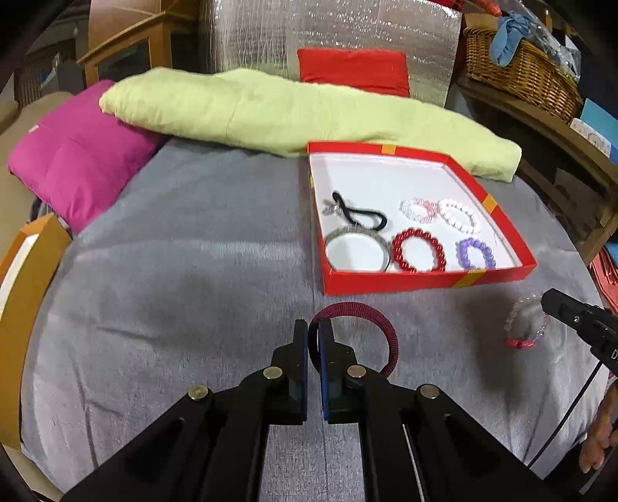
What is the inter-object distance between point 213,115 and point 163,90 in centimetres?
11.5

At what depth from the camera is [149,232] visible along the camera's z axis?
23.6cm

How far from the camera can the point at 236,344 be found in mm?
162

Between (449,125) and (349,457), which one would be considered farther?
(449,125)

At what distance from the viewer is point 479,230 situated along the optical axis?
0.248 m

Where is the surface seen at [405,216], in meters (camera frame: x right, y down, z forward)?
(0.114, -0.057, 0.258)

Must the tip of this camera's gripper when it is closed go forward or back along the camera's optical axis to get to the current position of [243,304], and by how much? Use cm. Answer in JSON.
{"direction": "forward", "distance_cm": 5.5}

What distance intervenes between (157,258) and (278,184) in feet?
0.590

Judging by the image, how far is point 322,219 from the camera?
0.249 m

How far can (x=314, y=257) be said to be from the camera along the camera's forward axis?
223 mm

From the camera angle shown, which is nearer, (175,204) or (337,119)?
(175,204)

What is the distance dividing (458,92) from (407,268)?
108.6 centimetres

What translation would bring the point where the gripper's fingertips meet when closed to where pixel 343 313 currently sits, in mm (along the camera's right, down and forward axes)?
(20, -7, 1)

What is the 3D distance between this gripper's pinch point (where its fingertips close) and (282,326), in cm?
4.9

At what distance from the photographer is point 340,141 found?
0.342 m

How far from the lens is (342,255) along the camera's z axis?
217 mm

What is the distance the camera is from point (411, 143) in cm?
36.5

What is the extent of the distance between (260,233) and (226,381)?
0.149 m

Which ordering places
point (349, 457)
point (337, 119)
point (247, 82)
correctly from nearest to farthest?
point (349, 457), point (337, 119), point (247, 82)

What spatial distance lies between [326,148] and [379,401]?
1.202ft

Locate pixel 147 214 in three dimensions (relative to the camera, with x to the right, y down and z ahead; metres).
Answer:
(-0.214, -0.068, 0.258)

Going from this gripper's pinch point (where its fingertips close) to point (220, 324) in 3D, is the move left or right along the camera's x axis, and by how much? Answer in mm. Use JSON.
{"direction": "left", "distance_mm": 68}

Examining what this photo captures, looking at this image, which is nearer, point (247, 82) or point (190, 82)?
point (190, 82)

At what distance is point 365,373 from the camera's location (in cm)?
7.8

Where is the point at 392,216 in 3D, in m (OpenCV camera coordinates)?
(0.097, -0.056, 0.258)

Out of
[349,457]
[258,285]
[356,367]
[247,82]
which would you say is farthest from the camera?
[247,82]

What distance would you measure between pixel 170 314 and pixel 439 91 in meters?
1.129
